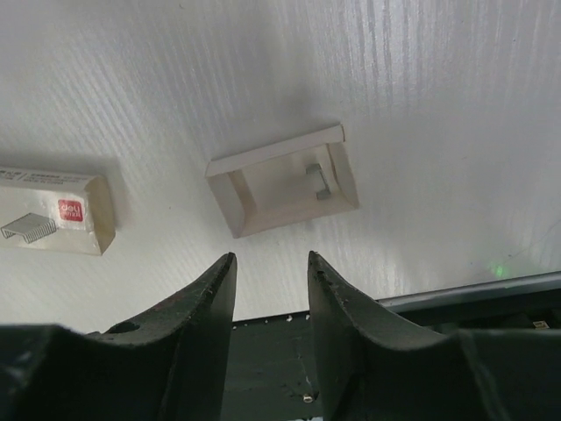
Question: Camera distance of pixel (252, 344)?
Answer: 8.0 inches

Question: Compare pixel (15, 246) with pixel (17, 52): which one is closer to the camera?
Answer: Pixel (17, 52)

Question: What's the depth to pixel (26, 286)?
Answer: 7.0 inches

